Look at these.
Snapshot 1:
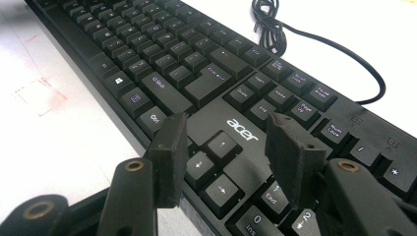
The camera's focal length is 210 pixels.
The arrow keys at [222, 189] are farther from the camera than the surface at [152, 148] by 4.1cm.
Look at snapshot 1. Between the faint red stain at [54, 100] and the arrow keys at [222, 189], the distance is 15.8cm.
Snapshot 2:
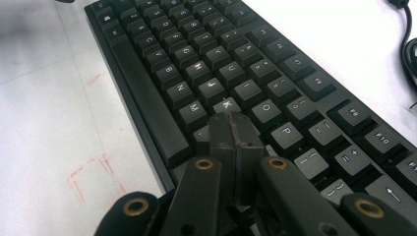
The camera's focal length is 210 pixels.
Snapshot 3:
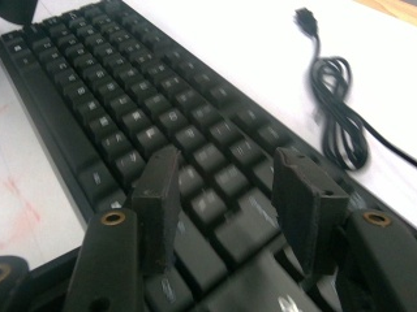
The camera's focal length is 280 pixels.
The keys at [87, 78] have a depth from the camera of 20.7cm.
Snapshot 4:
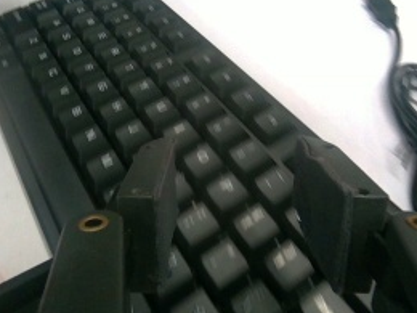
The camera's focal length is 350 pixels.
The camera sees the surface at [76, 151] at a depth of 16.6cm.
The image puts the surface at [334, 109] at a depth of 20.5cm.
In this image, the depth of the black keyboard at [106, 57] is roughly 20.3cm.
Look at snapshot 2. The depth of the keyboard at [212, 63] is 15.1cm.
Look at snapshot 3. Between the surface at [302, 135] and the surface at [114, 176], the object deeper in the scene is the surface at [302, 135].
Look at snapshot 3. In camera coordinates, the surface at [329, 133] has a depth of 19.9cm.
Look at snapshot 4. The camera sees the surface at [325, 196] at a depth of 8.2cm.
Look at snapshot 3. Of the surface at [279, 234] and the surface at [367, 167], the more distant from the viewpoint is the surface at [367, 167].
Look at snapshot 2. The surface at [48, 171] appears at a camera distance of 14.0cm.
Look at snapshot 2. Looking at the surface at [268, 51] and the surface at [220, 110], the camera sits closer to the surface at [220, 110].
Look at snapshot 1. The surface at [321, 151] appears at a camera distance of 6.9cm.
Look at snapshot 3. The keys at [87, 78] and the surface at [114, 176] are 9.1cm apart.
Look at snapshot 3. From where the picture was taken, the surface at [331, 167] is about 15.7cm away.
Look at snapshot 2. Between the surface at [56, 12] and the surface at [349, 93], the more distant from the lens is the surface at [56, 12].
